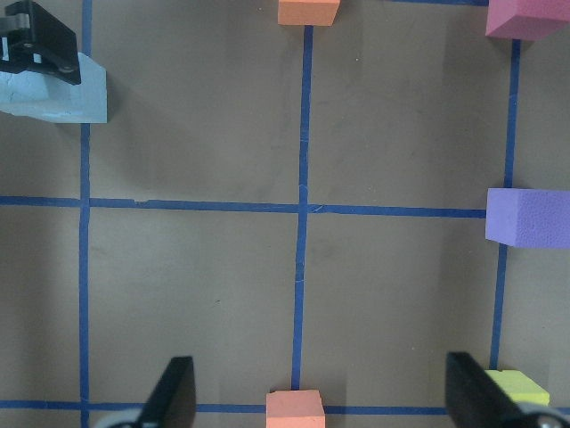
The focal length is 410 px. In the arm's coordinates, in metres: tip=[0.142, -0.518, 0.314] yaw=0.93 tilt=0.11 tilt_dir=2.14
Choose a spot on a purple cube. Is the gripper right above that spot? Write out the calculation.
Purple cube: at (525, 218)
Spot straight below the gripper: (288, 261)
Gap right in the image ≈ 0.239 m
Gap up in the image ≈ 0.045 m
Image right, in the arm's axes = (cos(yaw), sin(yaw)) = (cos(0.93), sin(0.93)) = (0.598, 0.802)
Image up, in the arm's axes = (-sin(yaw), cos(yaw)) = (-0.802, 0.598)
Move = gap right * image right + gap up * image up = 0.239 * (0.598, 0.802) + 0.045 * (-0.802, 0.598) = (0.107, 0.219) m
Goal = tip + move = (0.142, -0.518) + (0.107, 0.219) = (0.249, -0.299) m
Length of the move = sqrt(0.107^2 + 0.219^2) = 0.244 m
Lined up (within 0.02 m)? 0.244 >= 0.02, so no
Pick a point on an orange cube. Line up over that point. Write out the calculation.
Orange cube: at (291, 409)
Spot straight below the gripper: (288, 261)
Gap right in the image ≈ -0.003 m
Gap up in the image ≈ -0.155 m
Image right, in the arm's axes = (cos(yaw), sin(yaw)) = (cos(0.93), sin(0.93)) = (0.598, 0.802)
Image up, in the arm's axes = (-sin(yaw), cos(yaw)) = (-0.802, 0.598)
Move = gap right * image right + gap up * image up = -0.003 * (0.598, 0.802) + (-0.155) * (-0.802, 0.598) = (0.123, -0.095) m
Goal = tip + move = (0.142, -0.518) + (0.123, -0.095) = (0.265, -0.613) m
Length of the move = sqrt(0.123^2 + (-0.095)^2) = 0.155 m
Lined up to begin with (within 0.02 m)? 0.155 >= 0.02, so no
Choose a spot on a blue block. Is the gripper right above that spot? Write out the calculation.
Blue block: at (42, 97)
Spot straight below the gripper: (288, 261)
Gap right in the image ≈ -0.205 m
Gap up in the image ≈ 0.158 m
Image right, in the arm's axes = (cos(yaw), sin(yaw)) = (cos(0.93), sin(0.93)) = (0.598, 0.802)
Image up, in the arm's axes = (-sin(yaw), cos(yaw)) = (-0.802, 0.598)
Move = gap right * image right + gap up * image up = -0.205 * (0.598, 0.802) + 0.158 * (-0.802, 0.598) = (-0.249, -0.070) m
Goal = tip + move = (0.142, -0.518) + (-0.249, -0.070) = (-0.107, -0.588) m
Length of the move = sqrt((-0.249)^2 + (-0.070)^2) = 0.259 m
Lined up (within 0.02 m)? 0.259 >= 0.02, so no
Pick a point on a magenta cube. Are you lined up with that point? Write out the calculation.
Magenta cube: at (527, 20)
Spot straight below the gripper: (288, 261)
Gap right in the image ≈ 0.246 m
Gap up in the image ≈ 0.244 m
Image right, in the arm's axes = (cos(yaw), sin(yaw)) = (cos(0.93), sin(0.93)) = (0.598, 0.802)
Image up, in the arm's axes = (-sin(yaw), cos(yaw)) = (-0.802, 0.598)
Move = gap right * image right + gap up * image up = 0.246 * (0.598, 0.802) + 0.244 * (-0.802, 0.598) = (-0.049, 0.343) m
Goal = tip + move = (0.142, -0.518) + (-0.049, 0.343) = (0.093, -0.175) m
Length of the move = sqrt((-0.049)^2 + 0.343^2) = 0.346 m
Lined up (within 0.02 m)? 0.346 >= 0.02, so no
